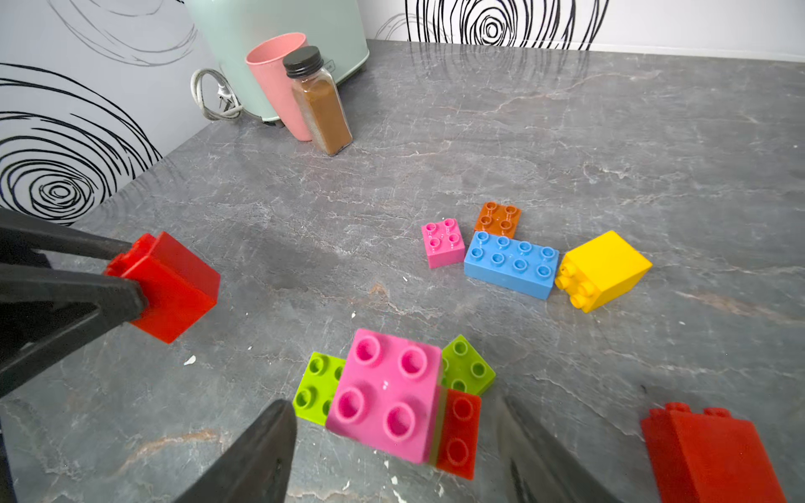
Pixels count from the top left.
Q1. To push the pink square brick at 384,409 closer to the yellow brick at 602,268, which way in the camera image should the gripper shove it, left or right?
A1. Right

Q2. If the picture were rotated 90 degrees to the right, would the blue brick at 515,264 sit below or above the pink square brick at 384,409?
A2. Below

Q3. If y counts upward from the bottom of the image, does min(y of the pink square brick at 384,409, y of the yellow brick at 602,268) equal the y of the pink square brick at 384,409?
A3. Yes

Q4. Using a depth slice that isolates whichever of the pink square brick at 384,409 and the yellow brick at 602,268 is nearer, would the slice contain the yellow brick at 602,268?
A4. No

